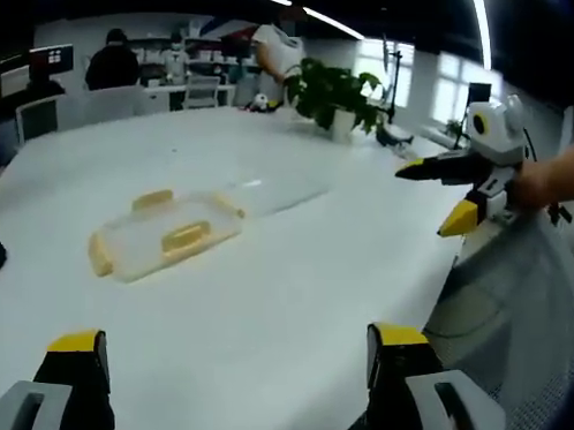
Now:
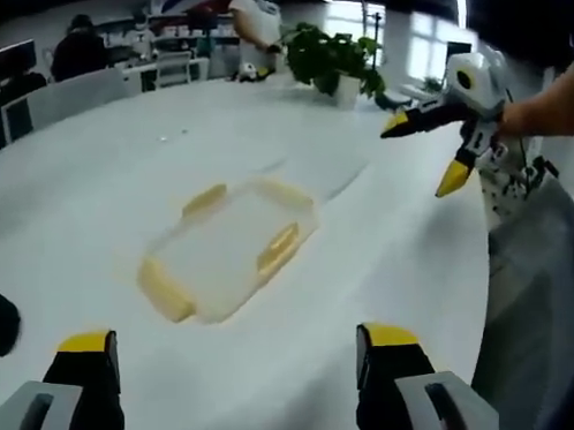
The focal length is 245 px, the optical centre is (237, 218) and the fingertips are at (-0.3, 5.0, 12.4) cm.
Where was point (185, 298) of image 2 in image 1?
[107, 259]
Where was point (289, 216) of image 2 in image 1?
[211, 218]
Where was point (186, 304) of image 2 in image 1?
[106, 265]
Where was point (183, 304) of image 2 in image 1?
[104, 265]
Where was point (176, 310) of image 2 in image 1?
[100, 268]
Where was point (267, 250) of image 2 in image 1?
[170, 237]
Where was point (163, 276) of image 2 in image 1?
[101, 245]
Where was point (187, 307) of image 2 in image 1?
[107, 267]
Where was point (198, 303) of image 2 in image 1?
[115, 266]
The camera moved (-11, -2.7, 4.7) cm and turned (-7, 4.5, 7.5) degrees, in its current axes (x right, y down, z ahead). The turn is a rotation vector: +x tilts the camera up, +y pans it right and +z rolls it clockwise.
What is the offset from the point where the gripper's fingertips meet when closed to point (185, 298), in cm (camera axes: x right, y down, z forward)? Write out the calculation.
In image 1: (107, 259)
Lens distortion: too large to triangulate
Estimated depth: about 18.1 cm
Right of the camera: about -4.1 cm
Down from the camera: about 6.2 cm
Offset = (right, down, depth) - fingertips = (-4.1, 6.2, 18.1) - (-0.3, 5.0, 12.4) = (-3.8, 1.2, 5.7) cm
If I closed now, would that point be between the fingertips? no
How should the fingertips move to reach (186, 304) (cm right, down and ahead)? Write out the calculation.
In image 1: (106, 265)
Lens distortion: too large to triangulate
Estimated depth: about 17.8 cm
Right of the camera: about -4.0 cm
Down from the camera: about 6.7 cm
Offset = (right, down, depth) - fingertips = (-4.0, 6.7, 17.8) - (-0.3, 5.0, 12.4) = (-3.7, 1.7, 5.4) cm
If I closed now, would that point be between the fingertips? no
